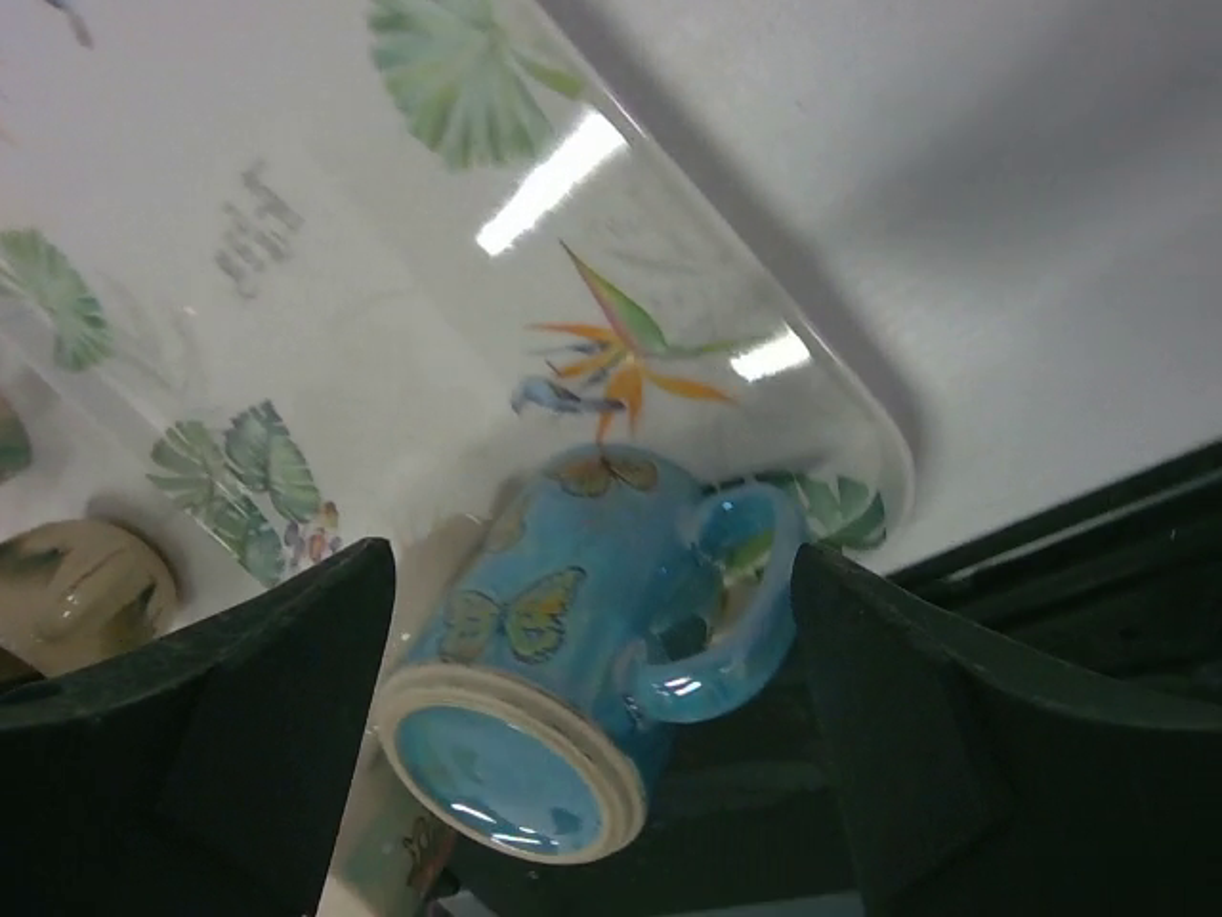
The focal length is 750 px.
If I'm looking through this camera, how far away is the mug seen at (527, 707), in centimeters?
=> The mug seen at (527, 707) sits about 19.1cm away.
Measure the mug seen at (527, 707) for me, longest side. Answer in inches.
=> Around 5.2in, longest side.
